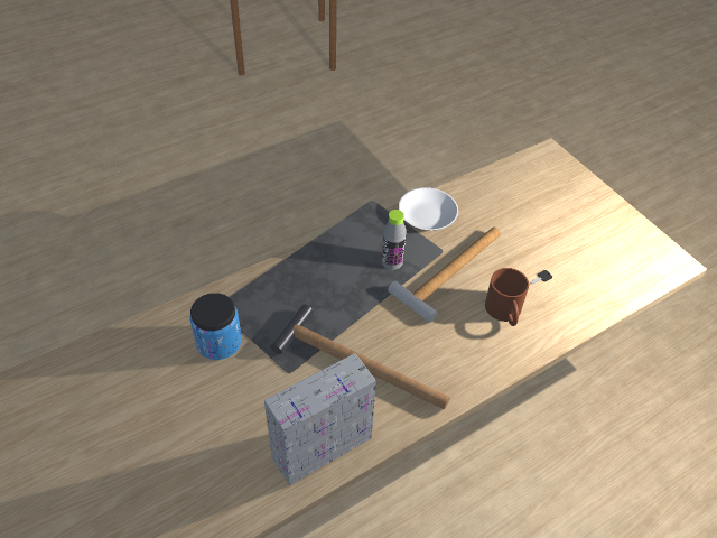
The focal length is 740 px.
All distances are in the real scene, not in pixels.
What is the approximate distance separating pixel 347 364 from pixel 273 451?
0.20 m

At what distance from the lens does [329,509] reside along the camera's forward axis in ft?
6.21

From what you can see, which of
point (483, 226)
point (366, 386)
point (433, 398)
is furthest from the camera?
point (483, 226)

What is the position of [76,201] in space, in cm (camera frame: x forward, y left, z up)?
(258.9, 96.1, 23.2)

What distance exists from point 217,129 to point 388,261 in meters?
1.55

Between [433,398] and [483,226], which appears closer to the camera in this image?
[433,398]

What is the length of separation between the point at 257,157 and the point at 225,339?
4.980ft

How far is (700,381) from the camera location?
2.17m

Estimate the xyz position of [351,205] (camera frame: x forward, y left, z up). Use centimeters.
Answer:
(261.4, 2.5, 22.3)

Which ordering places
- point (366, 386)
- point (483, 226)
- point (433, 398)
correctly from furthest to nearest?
point (483, 226) → point (433, 398) → point (366, 386)

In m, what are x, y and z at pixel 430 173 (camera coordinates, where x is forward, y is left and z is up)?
(2.738, -0.268, 0.355)

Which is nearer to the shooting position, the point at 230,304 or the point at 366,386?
the point at 366,386

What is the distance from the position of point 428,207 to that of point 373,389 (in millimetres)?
611

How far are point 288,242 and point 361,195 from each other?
0.34m

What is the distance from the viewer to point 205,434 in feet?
4.26

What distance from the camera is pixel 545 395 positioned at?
6.978 ft

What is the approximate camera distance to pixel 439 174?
2736 mm

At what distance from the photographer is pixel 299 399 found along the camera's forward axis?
3.706 feet

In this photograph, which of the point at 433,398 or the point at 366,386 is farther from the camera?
the point at 433,398

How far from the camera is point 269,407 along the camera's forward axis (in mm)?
1120

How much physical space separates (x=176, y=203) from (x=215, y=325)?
1369 mm

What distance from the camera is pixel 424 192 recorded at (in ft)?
5.51

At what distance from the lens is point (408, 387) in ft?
4.40
